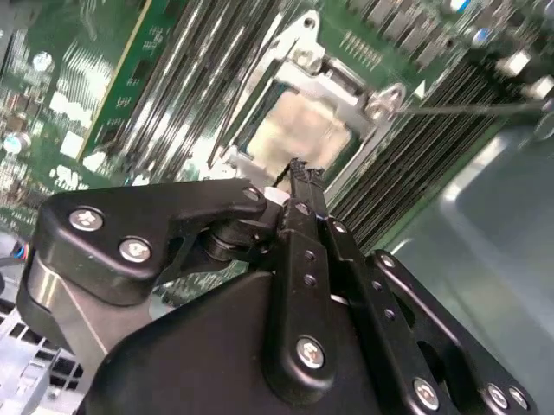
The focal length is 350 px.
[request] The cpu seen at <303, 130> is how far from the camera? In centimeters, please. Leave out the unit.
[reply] 17.3
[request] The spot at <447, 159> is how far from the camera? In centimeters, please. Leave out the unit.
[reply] 19.1
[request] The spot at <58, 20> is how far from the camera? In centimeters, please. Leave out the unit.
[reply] 14.9
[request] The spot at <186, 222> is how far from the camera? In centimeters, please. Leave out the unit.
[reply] 9.0
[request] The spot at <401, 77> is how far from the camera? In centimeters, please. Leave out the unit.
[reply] 16.9
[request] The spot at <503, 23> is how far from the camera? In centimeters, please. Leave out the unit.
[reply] 16.0
